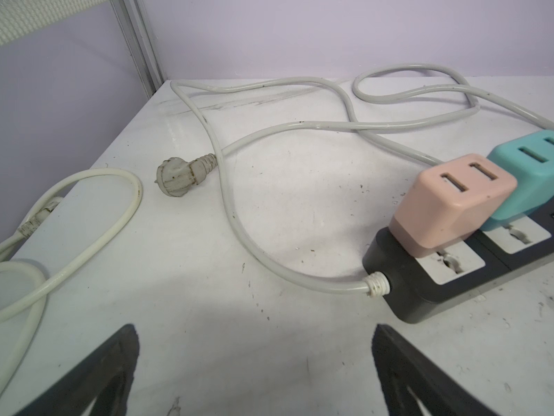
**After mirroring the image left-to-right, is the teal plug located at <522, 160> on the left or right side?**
left

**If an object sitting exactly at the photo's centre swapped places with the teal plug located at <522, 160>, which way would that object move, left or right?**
right

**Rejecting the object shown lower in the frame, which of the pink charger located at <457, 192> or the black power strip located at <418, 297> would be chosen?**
the pink charger

